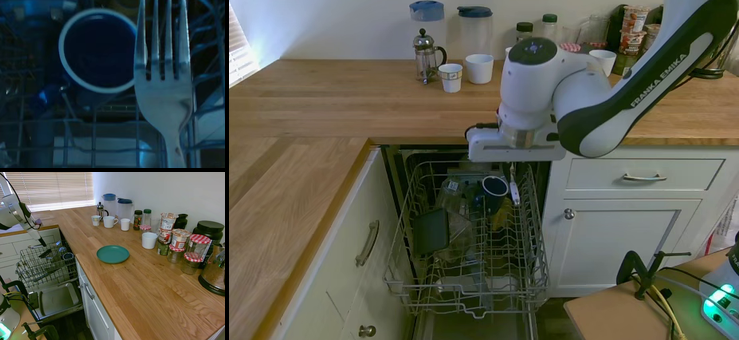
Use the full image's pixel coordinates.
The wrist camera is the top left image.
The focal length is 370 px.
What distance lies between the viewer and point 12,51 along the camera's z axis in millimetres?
456

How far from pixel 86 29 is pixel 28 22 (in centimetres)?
9.6

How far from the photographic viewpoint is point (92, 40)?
35.2 centimetres

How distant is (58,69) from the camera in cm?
33.6

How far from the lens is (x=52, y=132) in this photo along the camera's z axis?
16.47 inches

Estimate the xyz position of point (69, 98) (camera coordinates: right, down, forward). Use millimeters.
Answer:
(-41, 14, 351)

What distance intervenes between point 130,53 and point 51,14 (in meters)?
0.106

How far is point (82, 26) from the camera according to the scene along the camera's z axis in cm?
33.8

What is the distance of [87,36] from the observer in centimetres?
34.8

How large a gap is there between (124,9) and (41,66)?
4.79 inches

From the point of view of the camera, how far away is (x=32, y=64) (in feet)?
1.459

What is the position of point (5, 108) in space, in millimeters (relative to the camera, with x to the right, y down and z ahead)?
(-131, 30, 448)

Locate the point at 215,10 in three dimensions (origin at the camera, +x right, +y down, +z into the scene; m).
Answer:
(0.090, -0.064, 0.326)

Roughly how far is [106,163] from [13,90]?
1.341 feet

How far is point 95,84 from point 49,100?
4.3 centimetres

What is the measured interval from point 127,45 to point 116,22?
2.4cm

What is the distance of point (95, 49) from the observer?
354mm

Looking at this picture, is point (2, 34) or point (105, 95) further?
point (2, 34)

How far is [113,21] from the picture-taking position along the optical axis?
0.345m
